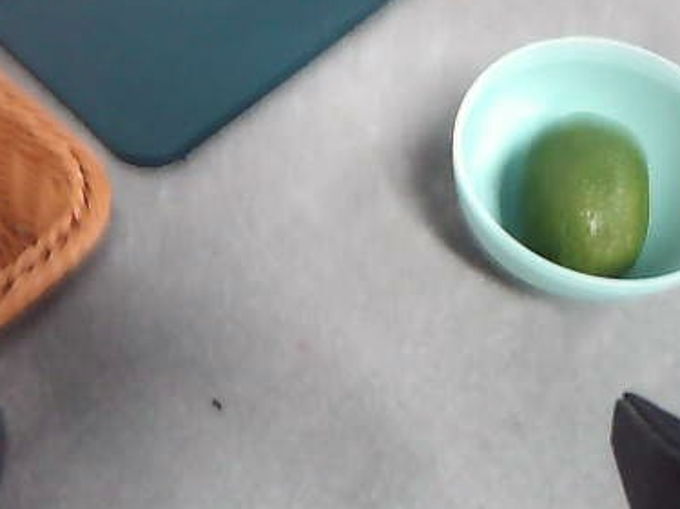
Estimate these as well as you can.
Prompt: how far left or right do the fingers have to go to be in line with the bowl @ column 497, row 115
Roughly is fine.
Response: right: 9 cm

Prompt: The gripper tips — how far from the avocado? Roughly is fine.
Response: 25 cm

